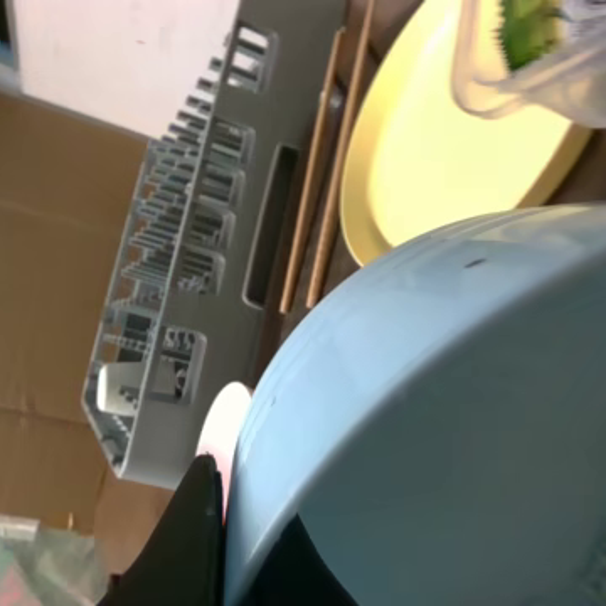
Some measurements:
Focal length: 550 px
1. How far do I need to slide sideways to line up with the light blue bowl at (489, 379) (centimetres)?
right by 5.3
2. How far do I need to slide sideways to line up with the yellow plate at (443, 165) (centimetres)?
right by 11.9
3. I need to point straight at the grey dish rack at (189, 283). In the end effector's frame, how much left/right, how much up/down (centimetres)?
left by 3.2 and down by 10.9
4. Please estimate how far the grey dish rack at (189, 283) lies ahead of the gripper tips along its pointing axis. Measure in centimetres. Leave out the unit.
35.9
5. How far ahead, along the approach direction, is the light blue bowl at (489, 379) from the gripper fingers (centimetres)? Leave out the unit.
2.1
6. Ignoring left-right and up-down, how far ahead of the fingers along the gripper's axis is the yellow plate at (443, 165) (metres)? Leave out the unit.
0.232
